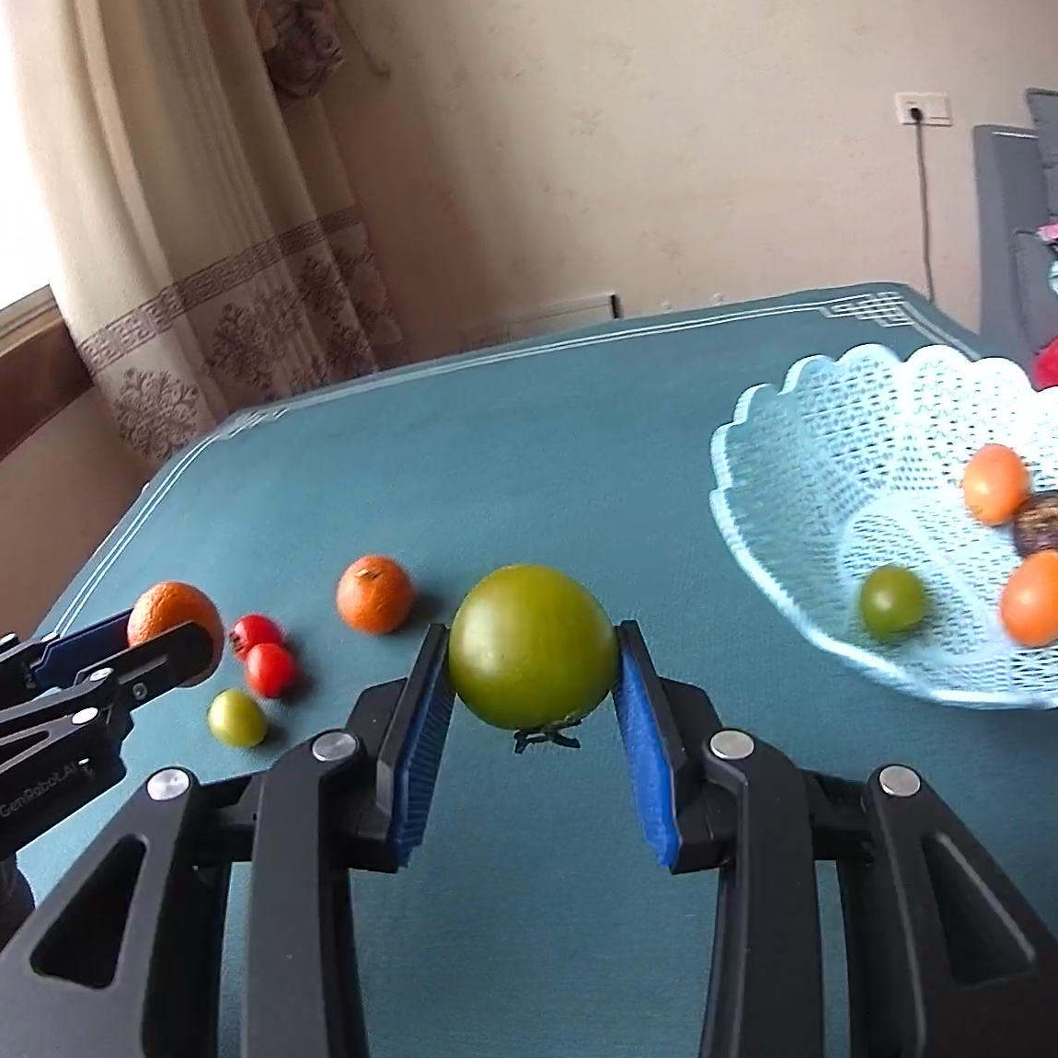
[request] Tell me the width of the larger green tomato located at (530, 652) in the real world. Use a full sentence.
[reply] A grasp on the larger green tomato located at (530, 652) requires a jaw opening of about 3.3 centimetres.
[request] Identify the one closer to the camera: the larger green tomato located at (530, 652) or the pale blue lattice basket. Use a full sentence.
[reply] In this photo, of the larger green tomato located at (530, 652) and the pale blue lattice basket, the one closer to the camera is the larger green tomato.
